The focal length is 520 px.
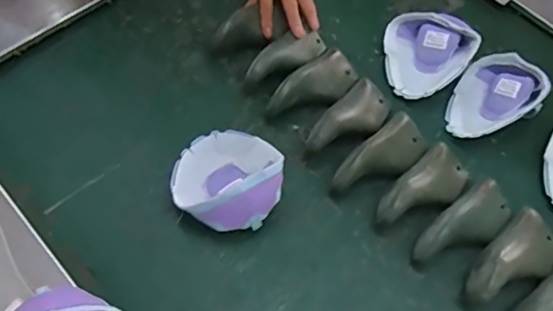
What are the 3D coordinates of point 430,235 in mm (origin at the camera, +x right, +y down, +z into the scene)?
(189, 98, 643)

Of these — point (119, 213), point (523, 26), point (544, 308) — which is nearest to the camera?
point (544, 308)

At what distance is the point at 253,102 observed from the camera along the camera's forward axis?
30.24 inches

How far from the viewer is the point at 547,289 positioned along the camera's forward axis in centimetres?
62.3

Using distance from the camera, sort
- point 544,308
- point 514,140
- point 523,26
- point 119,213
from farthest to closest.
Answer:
point 523,26 > point 514,140 > point 119,213 > point 544,308

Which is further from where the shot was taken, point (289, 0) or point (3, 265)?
point (289, 0)

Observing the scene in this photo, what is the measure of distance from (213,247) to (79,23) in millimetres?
411

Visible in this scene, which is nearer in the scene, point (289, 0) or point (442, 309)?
point (442, 309)

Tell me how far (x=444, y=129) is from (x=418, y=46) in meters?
0.14

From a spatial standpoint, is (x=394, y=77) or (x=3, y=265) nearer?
(x=3, y=265)

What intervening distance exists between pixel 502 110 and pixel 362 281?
324 mm

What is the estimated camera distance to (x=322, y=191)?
71.3cm

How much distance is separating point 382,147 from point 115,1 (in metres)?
0.48

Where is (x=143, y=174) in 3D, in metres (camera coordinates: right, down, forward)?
(-0.174, 0.025, 0.686)

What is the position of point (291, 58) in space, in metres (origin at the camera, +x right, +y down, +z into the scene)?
(0.022, -0.143, 0.773)

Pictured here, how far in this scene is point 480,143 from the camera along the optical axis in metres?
0.75

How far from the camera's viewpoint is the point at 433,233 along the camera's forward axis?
2.105 ft

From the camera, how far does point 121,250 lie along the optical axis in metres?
0.64

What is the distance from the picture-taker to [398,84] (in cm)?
79.1

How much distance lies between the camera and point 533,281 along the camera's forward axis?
0.66 meters

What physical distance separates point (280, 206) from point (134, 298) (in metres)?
0.21

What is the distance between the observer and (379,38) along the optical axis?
0.82 metres

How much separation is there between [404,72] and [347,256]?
0.30 meters
